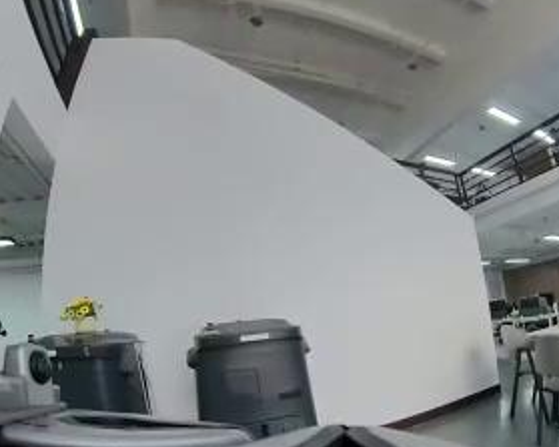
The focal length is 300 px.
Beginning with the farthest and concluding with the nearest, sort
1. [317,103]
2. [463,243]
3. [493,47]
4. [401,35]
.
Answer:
[317,103]
[401,35]
[493,47]
[463,243]

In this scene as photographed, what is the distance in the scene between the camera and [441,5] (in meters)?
4.076

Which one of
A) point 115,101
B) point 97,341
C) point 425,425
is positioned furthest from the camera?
point 115,101

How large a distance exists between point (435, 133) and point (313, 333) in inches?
201.23

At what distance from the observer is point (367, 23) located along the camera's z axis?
4.472 m

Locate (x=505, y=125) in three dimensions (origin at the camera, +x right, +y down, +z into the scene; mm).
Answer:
(4557, -2263, 5162)

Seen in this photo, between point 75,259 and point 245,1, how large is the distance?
166.30 inches

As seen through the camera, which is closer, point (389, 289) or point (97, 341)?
point (97, 341)

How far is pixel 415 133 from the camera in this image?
5797mm

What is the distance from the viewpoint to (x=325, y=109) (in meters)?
6.087

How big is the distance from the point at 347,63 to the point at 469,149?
330.9 cm

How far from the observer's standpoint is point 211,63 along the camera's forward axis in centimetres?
251.4

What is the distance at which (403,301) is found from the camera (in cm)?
219.8

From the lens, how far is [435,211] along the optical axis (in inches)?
103.28

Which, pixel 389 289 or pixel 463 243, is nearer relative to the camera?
pixel 389 289

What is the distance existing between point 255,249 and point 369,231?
925mm

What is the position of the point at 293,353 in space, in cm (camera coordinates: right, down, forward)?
(4.9, 59.1, 130.1)

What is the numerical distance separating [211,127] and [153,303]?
1.308 metres

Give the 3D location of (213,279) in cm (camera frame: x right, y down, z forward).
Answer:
(-42.4, 34.5, 191.6)

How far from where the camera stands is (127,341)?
1282 mm

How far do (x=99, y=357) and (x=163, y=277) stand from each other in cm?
78.2

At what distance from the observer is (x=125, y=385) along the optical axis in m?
1.131

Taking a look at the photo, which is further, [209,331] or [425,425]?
[425,425]
